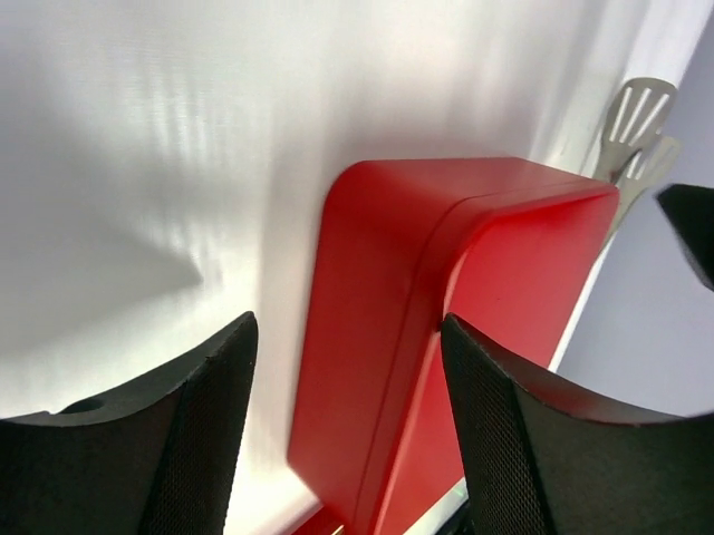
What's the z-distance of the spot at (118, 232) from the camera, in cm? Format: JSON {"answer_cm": 12.6}
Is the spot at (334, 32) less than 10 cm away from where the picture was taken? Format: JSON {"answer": false}
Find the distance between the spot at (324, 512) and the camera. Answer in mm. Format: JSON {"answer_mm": 296}
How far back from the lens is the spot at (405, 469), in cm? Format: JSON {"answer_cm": 18.8}
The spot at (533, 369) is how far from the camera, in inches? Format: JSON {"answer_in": 3.8}
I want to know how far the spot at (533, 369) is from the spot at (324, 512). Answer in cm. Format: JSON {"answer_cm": 25.4}
